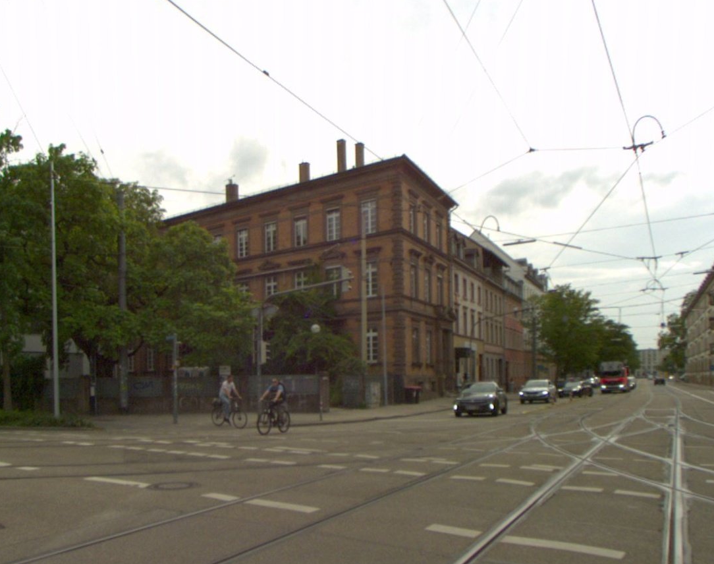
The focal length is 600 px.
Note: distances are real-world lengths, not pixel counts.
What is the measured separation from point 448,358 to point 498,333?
2008 cm

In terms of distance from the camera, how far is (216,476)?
32.8 ft

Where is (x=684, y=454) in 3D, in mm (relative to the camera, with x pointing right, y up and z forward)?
(6402, -3501, 12744)

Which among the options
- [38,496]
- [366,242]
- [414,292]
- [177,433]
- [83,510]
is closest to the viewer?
[83,510]

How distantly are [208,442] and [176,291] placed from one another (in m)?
12.6

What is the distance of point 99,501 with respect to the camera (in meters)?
7.52

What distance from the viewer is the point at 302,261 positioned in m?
43.5

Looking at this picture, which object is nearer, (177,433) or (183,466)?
(183,466)

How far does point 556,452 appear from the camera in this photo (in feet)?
41.2

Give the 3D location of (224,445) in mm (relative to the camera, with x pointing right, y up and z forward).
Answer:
(-3433, -4142, 14616)

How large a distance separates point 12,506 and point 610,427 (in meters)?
16.9

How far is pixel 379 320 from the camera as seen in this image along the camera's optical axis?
3979cm

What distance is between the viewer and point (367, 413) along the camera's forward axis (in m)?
26.0

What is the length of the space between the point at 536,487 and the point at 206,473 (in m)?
5.46

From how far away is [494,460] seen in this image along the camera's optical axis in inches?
441

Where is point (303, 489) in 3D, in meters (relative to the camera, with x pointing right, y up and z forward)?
(-0.77, -2.87, 7.99)

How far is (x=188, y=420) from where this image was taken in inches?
927

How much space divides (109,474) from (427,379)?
111 ft

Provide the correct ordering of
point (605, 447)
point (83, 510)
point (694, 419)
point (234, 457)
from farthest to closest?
point (694, 419) → point (605, 447) → point (234, 457) → point (83, 510)

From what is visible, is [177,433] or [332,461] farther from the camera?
[177,433]

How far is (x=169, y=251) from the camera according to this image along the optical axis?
89.8ft

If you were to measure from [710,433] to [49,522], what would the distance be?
54.2 feet

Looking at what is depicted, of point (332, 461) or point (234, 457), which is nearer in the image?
point (332, 461)
